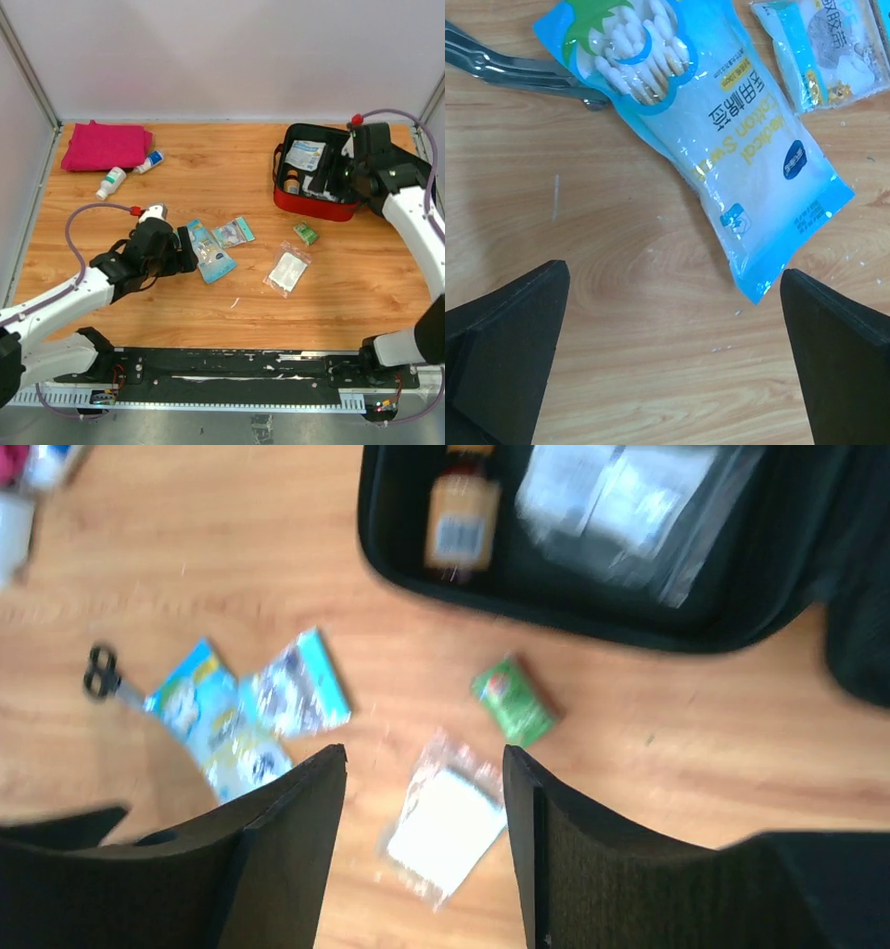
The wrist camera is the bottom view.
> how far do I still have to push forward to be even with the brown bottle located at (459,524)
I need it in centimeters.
17.7 centimeters
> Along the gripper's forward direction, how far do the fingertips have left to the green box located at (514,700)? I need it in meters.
0.117 meters
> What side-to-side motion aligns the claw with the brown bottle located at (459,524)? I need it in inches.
0.7 inches right
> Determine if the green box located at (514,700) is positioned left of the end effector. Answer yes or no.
No
